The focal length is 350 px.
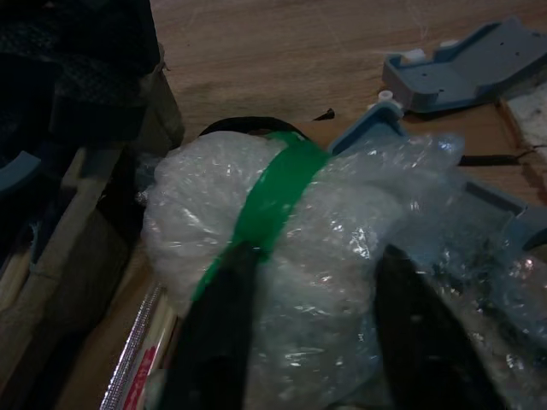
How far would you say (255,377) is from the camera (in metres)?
0.090

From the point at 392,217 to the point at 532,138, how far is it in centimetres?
12.1

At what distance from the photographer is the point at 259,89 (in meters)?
0.251

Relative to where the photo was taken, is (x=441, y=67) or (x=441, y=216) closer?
(x=441, y=216)

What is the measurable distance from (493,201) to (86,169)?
176mm

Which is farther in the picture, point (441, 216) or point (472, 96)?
point (472, 96)

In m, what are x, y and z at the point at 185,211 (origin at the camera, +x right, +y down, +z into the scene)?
(-0.030, 0.002, 0.112)

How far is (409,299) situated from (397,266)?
0.040 ft

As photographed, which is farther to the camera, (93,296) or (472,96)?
(472,96)

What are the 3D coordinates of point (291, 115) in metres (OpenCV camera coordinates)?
(0.008, -0.058, 0.226)

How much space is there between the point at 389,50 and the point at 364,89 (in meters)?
0.046

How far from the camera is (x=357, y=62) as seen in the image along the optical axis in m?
0.246

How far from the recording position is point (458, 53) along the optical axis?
212 mm

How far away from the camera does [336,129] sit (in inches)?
8.15

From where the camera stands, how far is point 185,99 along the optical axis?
0.263m

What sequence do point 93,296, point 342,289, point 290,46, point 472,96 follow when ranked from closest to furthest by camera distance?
point 342,289 → point 93,296 → point 472,96 → point 290,46

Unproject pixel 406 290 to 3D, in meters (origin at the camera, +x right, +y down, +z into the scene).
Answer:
(0.029, 0.020, 0.080)

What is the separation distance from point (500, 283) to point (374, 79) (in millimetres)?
153

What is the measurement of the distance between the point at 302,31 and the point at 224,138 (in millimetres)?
209

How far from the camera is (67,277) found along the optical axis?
0.435ft

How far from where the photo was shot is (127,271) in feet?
0.572

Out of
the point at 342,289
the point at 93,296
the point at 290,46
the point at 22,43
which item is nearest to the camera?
the point at 342,289

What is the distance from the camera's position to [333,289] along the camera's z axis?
3.48 inches
